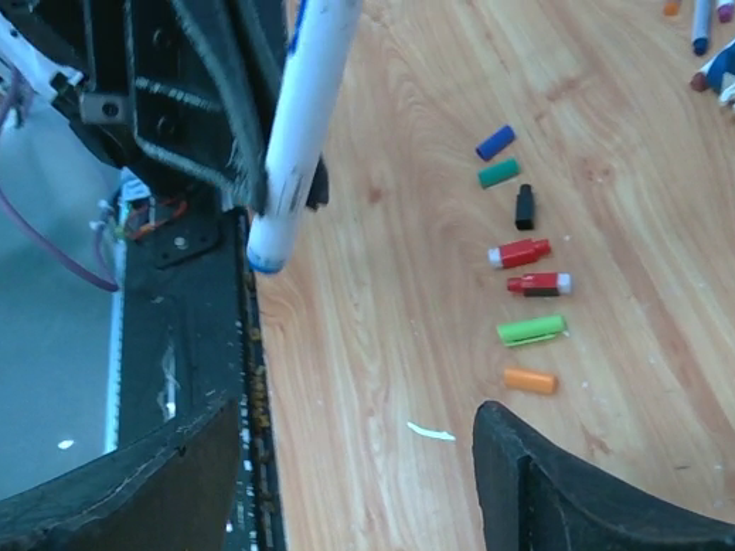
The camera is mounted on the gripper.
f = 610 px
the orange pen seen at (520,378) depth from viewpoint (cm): 37.5
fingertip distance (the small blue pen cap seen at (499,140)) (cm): 36.9
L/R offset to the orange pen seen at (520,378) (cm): 9.2 to the right
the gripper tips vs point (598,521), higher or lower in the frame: higher
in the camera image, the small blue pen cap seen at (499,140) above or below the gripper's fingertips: above
